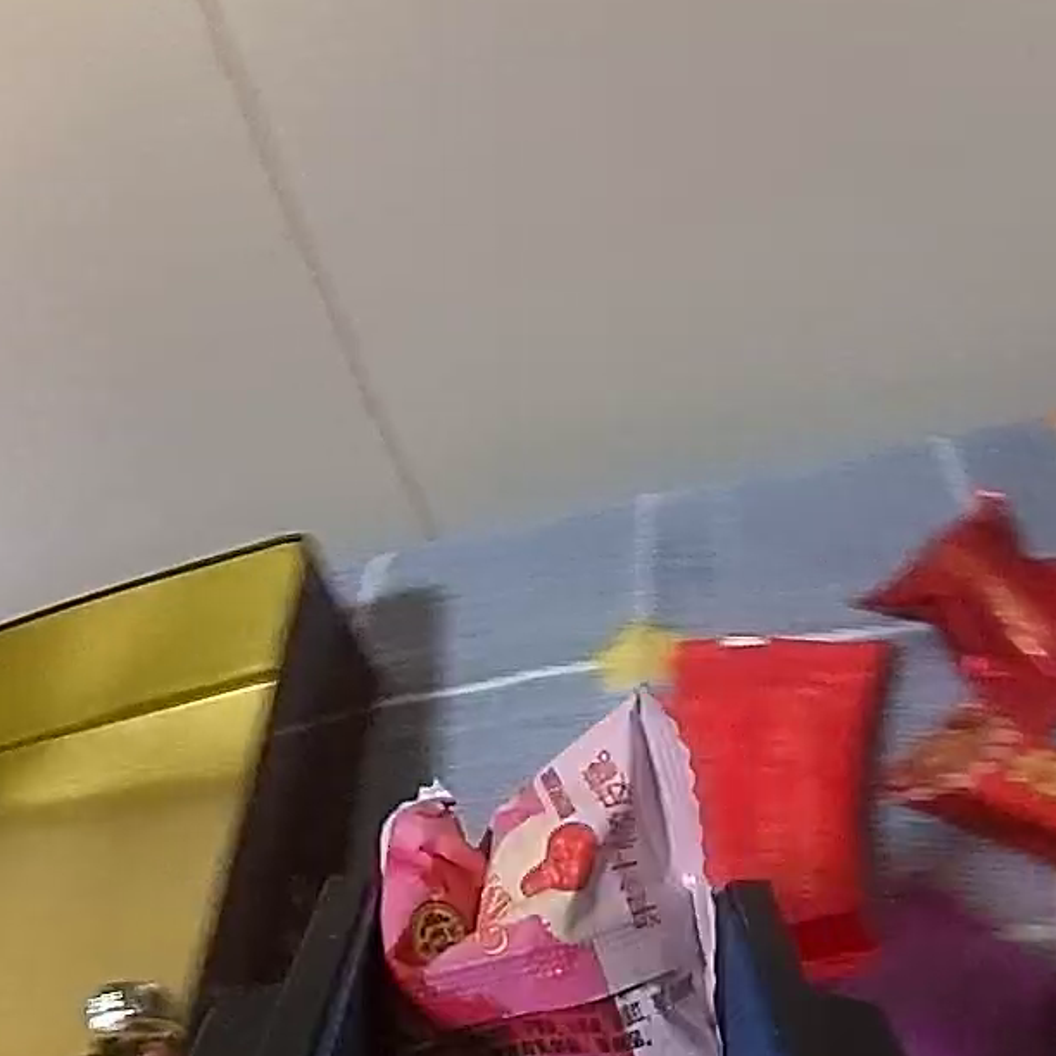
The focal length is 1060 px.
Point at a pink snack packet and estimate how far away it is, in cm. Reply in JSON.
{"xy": [546, 946], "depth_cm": 10.2}
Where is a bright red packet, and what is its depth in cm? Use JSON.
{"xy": [1034, 634], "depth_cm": 24.3}
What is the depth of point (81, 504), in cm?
46.1
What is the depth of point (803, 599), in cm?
30.2
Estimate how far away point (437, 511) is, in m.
0.444
